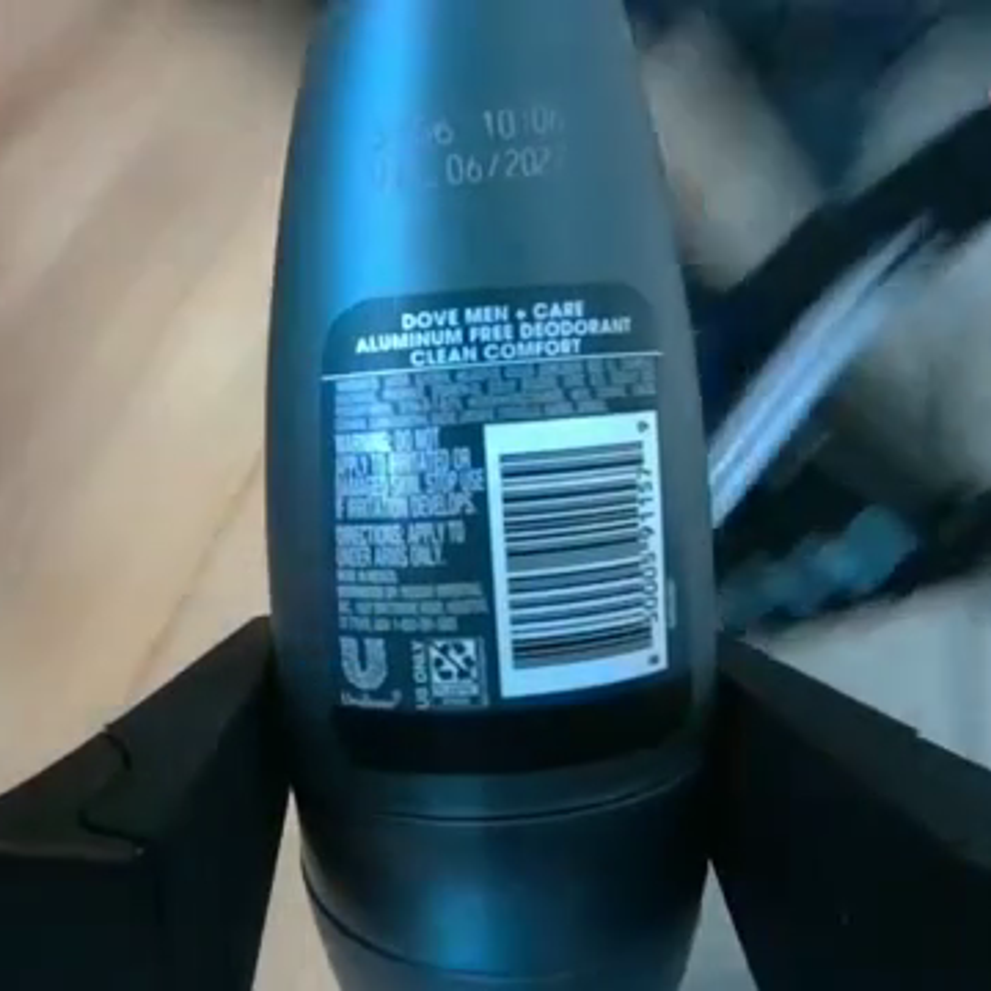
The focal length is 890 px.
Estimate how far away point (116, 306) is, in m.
0.270
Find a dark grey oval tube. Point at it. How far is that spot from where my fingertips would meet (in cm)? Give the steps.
Where the fingertips would meet: at (484, 660), depth ≈ 11.0 cm
Dark grey oval tube: at (488, 513), depth ≈ 7.7 cm
Ahead = object depth − fingertip depth = 7.7 − 11.0 = -3.3 cm
Right of the fingertips ≈ -0.3 cm
Down from the fingertips ≈ -1.8 cm
Distance = √(ahead² + right² + down²) = √((-3.3)² + (-0.3)² + (-1.8)²) = 3.8 cm
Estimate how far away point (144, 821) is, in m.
0.061
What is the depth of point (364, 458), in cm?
7.9
